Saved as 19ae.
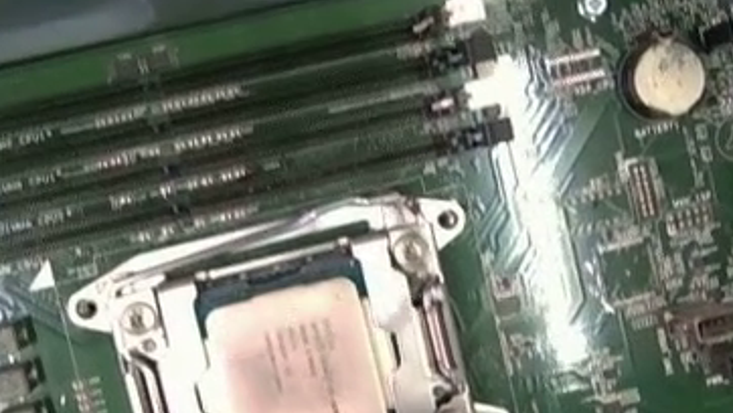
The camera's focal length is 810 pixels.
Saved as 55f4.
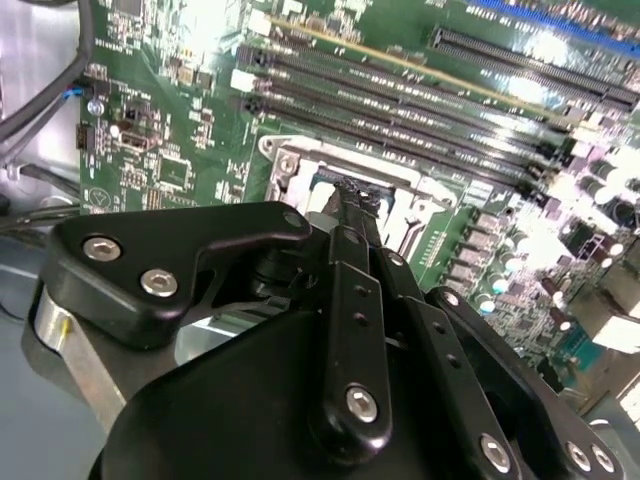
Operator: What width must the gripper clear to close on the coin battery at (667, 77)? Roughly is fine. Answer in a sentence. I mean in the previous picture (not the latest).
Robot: The breadth of the coin battery at (667, 77) is about 1 inch.
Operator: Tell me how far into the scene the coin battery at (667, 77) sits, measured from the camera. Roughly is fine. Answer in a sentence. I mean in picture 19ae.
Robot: From where the picture was taken, the coin battery at (667, 77) is about 8 inches away.
